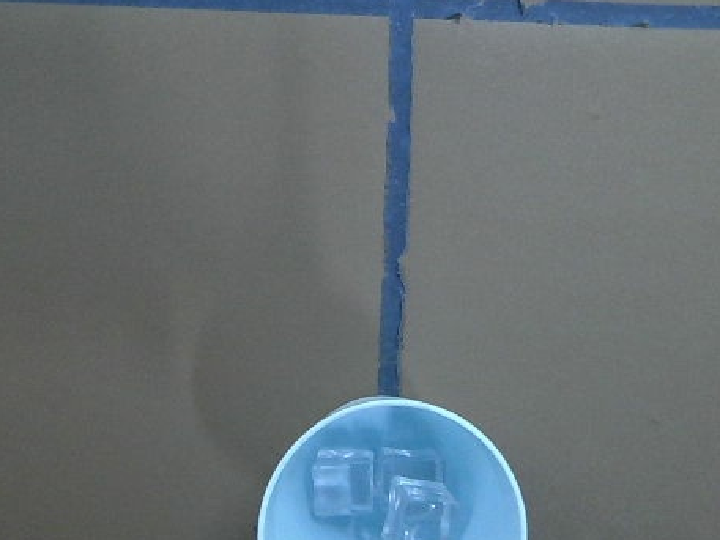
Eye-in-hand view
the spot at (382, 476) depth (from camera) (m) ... 0.28
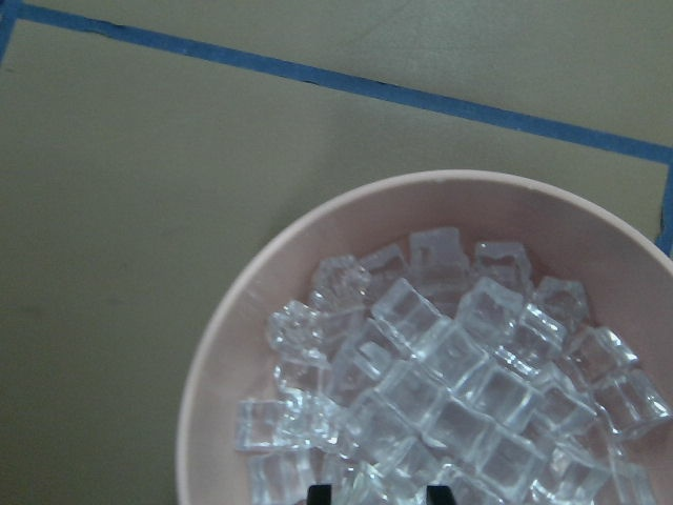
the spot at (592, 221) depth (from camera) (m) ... 0.18
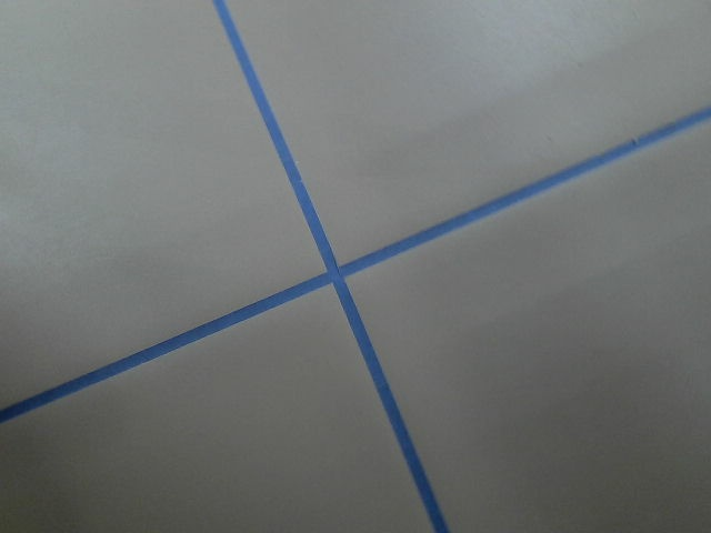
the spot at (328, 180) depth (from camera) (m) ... 0.43
